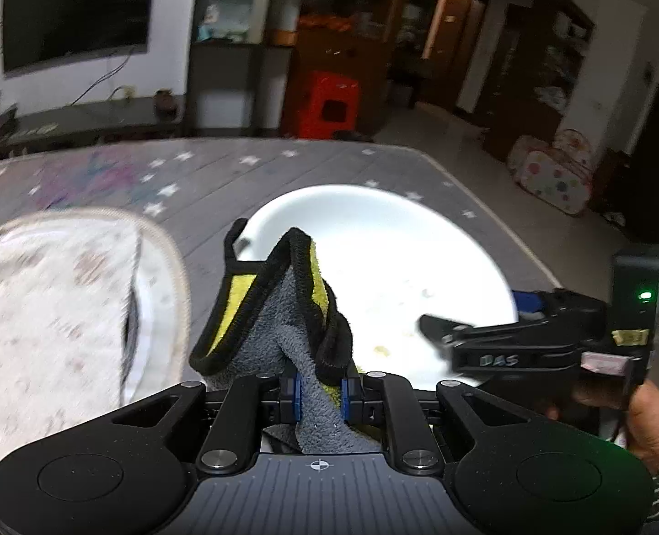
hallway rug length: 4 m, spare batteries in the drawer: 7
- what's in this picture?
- a black gripper is holding a grey cloth with black and yellow edging in front of a round white dish, with another gripper at the right side of the dish.
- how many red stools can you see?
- there's one red stool.
- If you stretched a string from the spot near (38, 307) straight to pixel (379, 65), how long would it be?
- about 2.491 m
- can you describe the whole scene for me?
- two black grippers are working over a grey table with white stars on it, one pinching a grey cloth and the other at the edge of a white dish. a pale patterned cloth lies on the left side of the table. behind it is a room with a tv on the wall, a red stool and wooden furniture.
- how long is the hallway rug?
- 4 m
